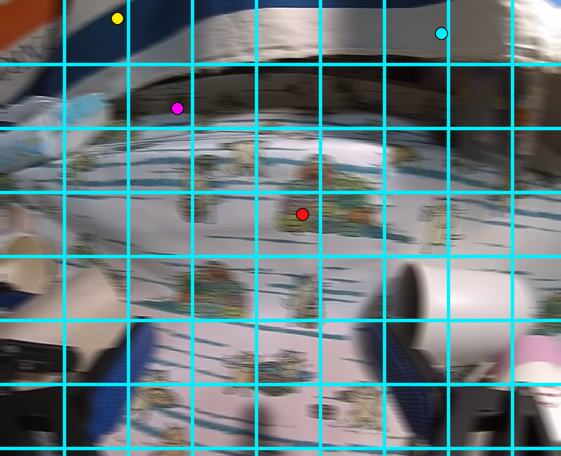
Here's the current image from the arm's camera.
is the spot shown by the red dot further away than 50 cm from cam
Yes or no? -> no
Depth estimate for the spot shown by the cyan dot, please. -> The depth is 16.0 cm.
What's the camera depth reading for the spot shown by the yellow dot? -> Roughly 20.9 cm.
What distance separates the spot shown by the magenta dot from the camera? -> Depth: 34.0 cm.
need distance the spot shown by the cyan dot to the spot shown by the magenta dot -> I get 31.7 cm.
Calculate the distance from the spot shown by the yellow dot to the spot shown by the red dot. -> About 28.4 cm apart.
